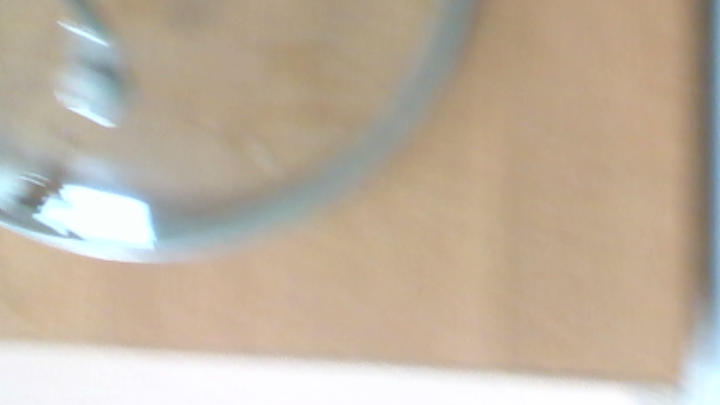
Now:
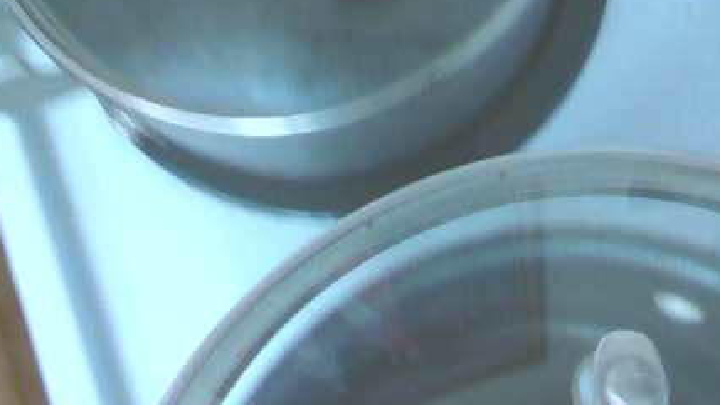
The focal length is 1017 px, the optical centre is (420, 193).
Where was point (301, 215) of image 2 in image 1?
out of view
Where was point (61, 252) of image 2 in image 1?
out of view
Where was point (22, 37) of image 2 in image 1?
out of view
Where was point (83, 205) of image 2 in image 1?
out of view
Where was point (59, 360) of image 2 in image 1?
out of view
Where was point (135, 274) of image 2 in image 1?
out of view
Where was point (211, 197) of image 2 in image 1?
out of view
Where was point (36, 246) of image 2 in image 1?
out of view
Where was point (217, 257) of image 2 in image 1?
out of view
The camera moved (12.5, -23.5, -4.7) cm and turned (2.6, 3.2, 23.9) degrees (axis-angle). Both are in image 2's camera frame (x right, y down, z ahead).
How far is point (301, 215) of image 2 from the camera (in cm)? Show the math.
Same point in image 1: out of view, so can't triangulate
Estimated depth: about 33.1 cm
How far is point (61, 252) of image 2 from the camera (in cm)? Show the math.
Same point in image 1: out of view, so can't triangulate
Estimated depth: about 33.1 cm
